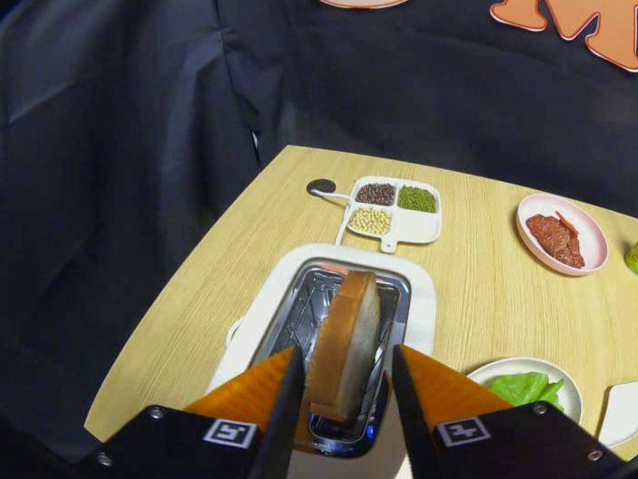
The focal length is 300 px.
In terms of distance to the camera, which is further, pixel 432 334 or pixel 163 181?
pixel 163 181

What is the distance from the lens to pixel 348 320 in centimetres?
12.5

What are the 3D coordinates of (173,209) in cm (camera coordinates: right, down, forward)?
(-42.8, -9.5, 79.1)

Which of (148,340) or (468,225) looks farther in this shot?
(468,225)

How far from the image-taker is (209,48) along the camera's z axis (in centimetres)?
59.8

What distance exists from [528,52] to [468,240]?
1.589 feet

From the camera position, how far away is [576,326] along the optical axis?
29.6 centimetres

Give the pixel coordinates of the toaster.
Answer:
(314,318)

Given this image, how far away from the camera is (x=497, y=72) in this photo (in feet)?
1.479

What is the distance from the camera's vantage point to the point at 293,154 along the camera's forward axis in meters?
0.677

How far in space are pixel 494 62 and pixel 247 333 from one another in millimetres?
693

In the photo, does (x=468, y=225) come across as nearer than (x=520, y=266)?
No

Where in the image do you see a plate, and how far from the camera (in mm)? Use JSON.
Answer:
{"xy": [567, 389], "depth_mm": 212}

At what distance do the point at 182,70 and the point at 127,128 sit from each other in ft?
0.726

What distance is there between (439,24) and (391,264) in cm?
61.4

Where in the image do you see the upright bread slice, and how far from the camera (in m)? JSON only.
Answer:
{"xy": [346, 344], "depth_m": 0.117}

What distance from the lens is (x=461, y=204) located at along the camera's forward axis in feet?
1.675

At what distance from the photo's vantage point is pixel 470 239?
444 millimetres

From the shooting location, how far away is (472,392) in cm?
8.5

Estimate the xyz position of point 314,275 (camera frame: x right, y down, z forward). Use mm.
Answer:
(-4, 31, 220)
